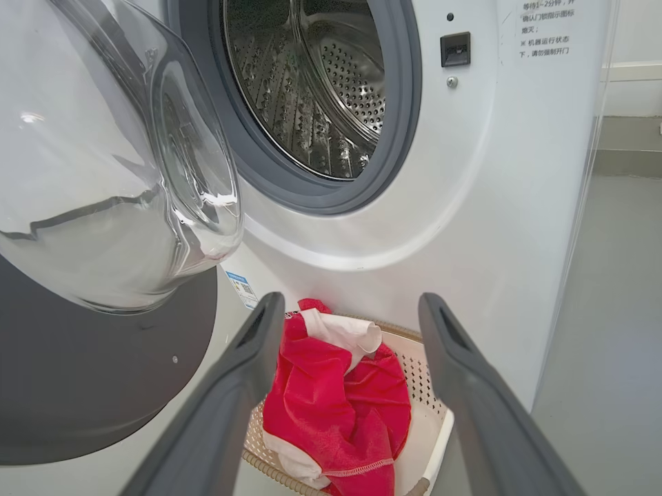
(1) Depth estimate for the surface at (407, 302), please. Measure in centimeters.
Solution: About 43.5 cm from the camera.
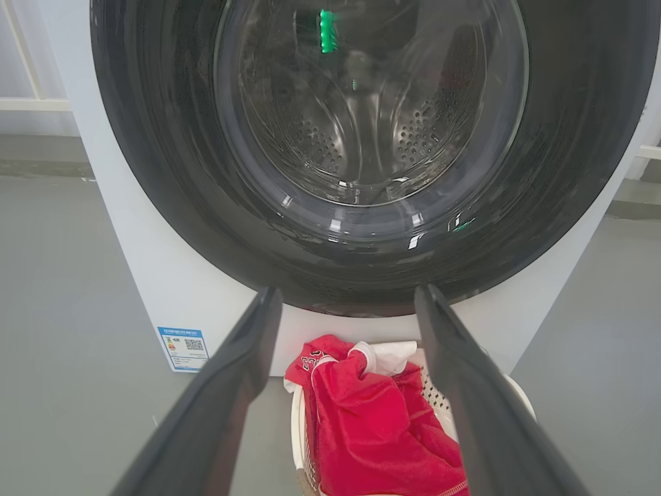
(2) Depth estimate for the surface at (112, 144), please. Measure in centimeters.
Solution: About 37.1 cm from the camera.
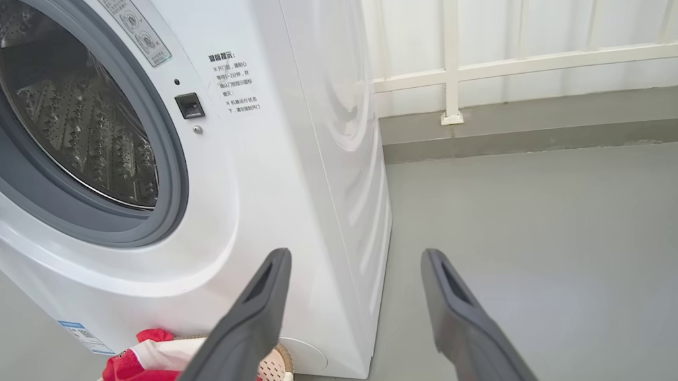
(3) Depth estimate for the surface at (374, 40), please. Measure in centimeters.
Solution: About 111.7 cm from the camera.
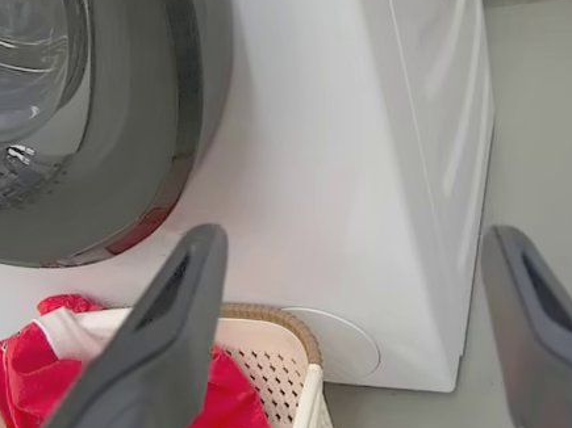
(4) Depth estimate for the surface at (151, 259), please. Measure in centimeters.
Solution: About 53.2 cm from the camera.
